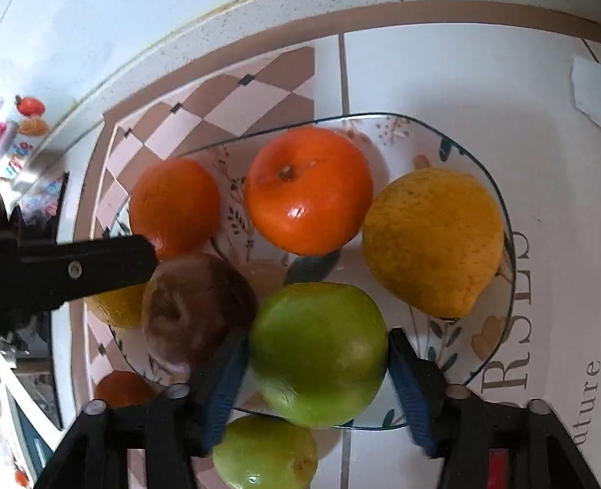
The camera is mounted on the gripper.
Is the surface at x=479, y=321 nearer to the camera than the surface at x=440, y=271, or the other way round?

The surface at x=440, y=271

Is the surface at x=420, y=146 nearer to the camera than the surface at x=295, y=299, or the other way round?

The surface at x=295, y=299

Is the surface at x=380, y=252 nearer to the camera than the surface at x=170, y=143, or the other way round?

The surface at x=380, y=252

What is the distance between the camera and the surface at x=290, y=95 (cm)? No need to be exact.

Approximately 20 cm

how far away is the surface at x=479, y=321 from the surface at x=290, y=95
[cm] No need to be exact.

Approximately 19 cm

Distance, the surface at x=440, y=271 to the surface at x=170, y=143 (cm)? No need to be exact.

Approximately 25 cm

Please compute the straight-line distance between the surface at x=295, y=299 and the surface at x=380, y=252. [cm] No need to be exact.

Approximately 3 cm

